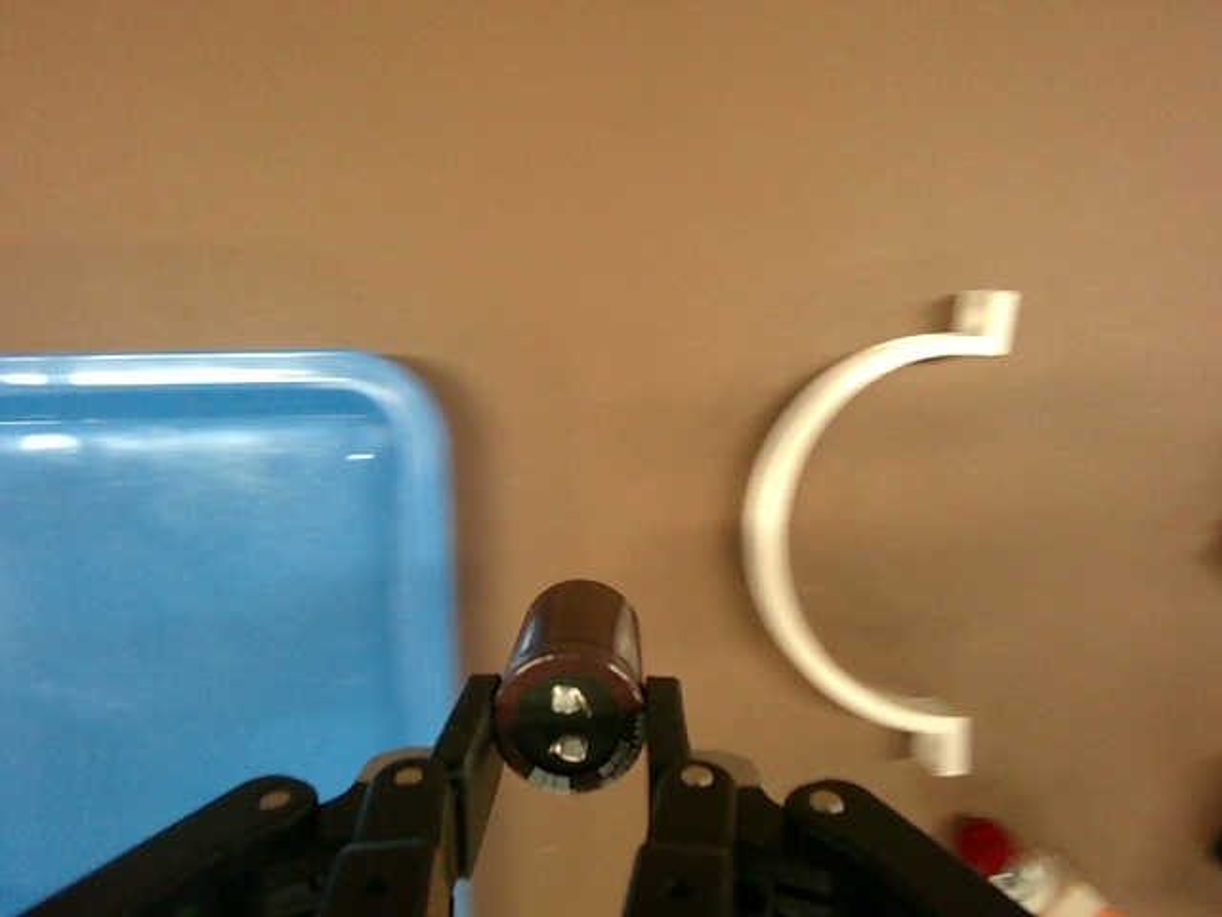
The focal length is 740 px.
Q: With the gripper opened to 4 centimeters, will the capacitor near (569, 698) fit between the fingers?
A: yes
Q: Find which of the white curved clip near (986, 314) and the capacitor near (569, 698) lies farther from the camera. Answer in a sentence.
A: I think the white curved clip.
Q: I'm curious how long the capacitor near (569, 698) is. Tell me briefly.
A: Around 5 centimeters, longest side.
